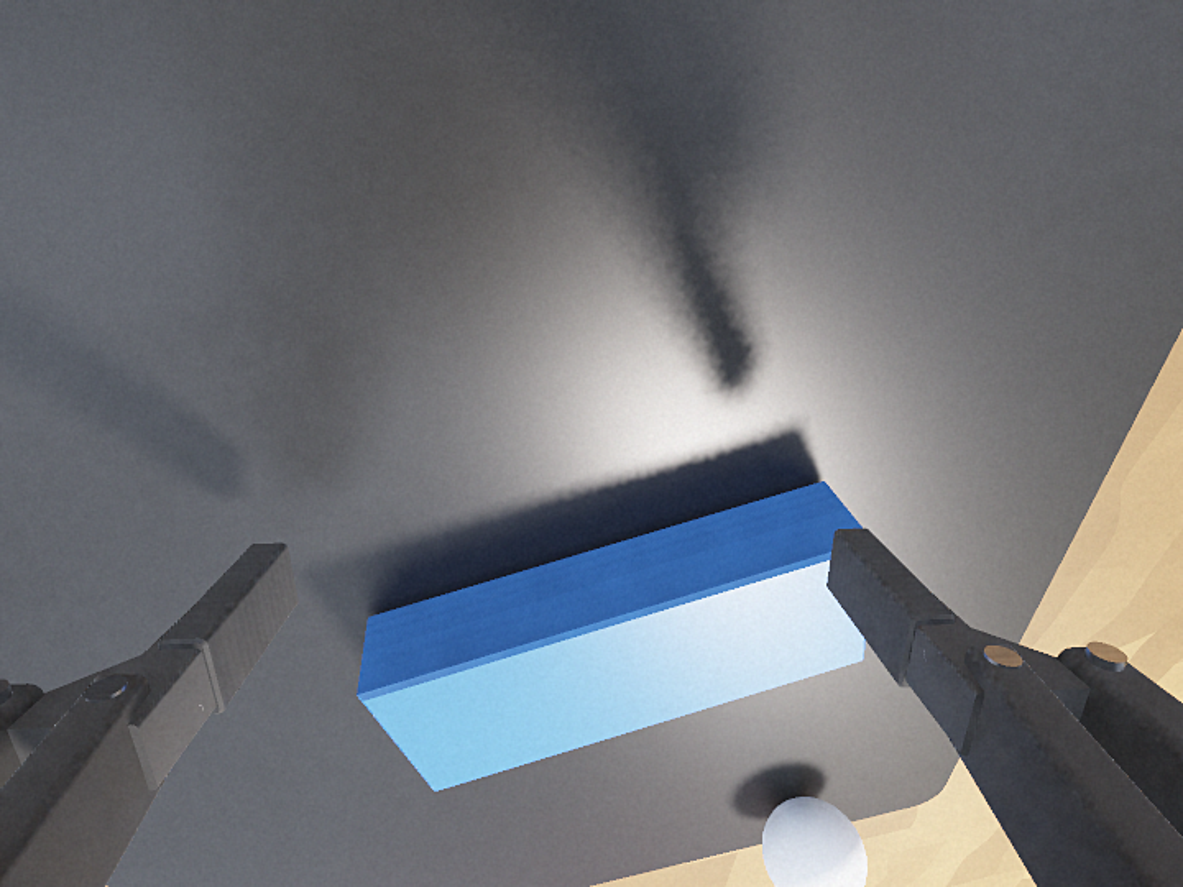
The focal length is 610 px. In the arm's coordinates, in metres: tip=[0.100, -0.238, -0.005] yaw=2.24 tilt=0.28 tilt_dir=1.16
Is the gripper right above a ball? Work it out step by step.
Ball: at (812, 846)
Going straight down, the gripper lands at: (551, 490)
Offset right in the image ≈ 0.093 m
Offset up in the image ≈ -0.166 m
Image right, in the arm's axes = (cos(yaw), sin(yaw)) = (cos(2.24), sin(2.24)) = (-0.620, 0.784)
Image up, in the arm's axes = (-sin(yaw), cos(yaw)) = (-0.784, -0.620)
Move = offset right × image right + offset up × image up = 0.093 × (-0.620, 0.784) + (-0.166) × (-0.784, -0.620) = (0.072, 0.176) m
New position = tip + move = (0.100, -0.238) + (0.072, 0.176) = (0.172, -0.062) m
Distance to move = √(0.072² + 0.176²) = 0.190 m
Lined up (within 0.02 m)? 0.190 ≥ 0.02, so no
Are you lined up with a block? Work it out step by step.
Block: at (612, 639)
Going straight down, the gripper lands at: (551, 490)
Offset right in the image ≈ 0.011 m
Offset up in the image ≈ -0.025 m
Image right, in the arm's axes = (cos(yaw), sin(yaw)) = (cos(2.24), sin(2.24)) = (-0.620, 0.784)
Image up, in the arm's axes = (-sin(yaw), cos(yaw)) = (-0.784, -0.620)
Move = offset right × image right + offset up × image up = 0.011 × (-0.620, 0.784) + (-0.025) × (-0.784, -0.620) = (0.013, 0.024) m
New position = tip + move = (0.100, -0.238) + (0.013, 0.024) = (0.113, -0.214) m
Distance to move = √(0.013² + 0.024²) = 0.027 m
Lined up (within 0.02 m)? 0.027 ≥ 0.02, so no
